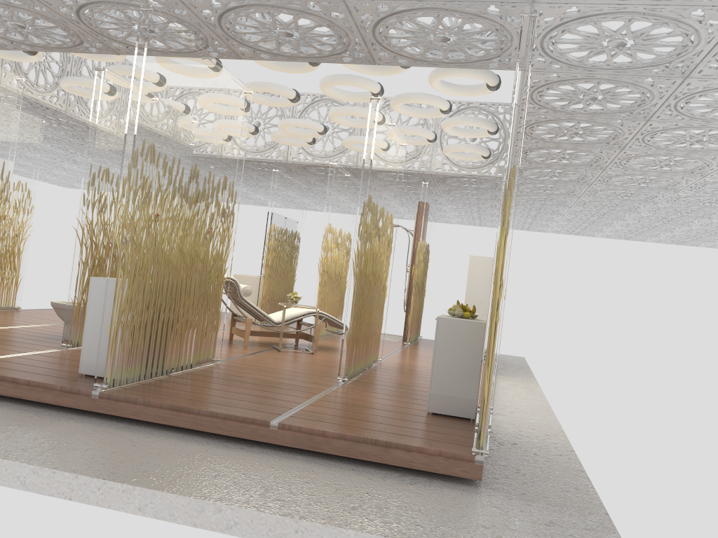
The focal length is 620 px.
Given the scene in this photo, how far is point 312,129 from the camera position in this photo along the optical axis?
9368 mm

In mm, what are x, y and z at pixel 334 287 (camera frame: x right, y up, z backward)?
(-392, -292, -9785)

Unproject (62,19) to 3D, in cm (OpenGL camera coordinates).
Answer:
(-245, 207, -514)

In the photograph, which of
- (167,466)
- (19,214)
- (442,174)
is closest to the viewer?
(167,466)

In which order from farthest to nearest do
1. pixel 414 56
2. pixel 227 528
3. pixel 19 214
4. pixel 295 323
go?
pixel 295 323, pixel 19 214, pixel 414 56, pixel 227 528

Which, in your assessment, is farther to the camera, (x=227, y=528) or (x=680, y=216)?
(x=680, y=216)

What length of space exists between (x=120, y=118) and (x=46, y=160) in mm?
9114

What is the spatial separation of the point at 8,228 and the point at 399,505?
7058mm

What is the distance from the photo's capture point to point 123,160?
4.17 meters

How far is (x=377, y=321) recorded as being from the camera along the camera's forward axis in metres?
6.75

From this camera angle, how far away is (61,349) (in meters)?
5.63

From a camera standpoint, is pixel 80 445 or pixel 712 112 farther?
pixel 712 112

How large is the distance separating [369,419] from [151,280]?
1.87 meters

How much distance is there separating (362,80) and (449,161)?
3.72m

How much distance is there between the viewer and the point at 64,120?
9.30 metres

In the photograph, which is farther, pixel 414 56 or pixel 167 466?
pixel 414 56

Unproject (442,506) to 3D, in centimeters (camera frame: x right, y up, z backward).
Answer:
(43, -121, -316)

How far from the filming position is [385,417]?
4354 mm

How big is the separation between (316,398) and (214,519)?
193 cm

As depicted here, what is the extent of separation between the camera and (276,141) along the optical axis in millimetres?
10012

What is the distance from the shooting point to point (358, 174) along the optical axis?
433 inches

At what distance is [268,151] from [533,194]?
4690mm

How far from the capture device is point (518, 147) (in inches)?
150
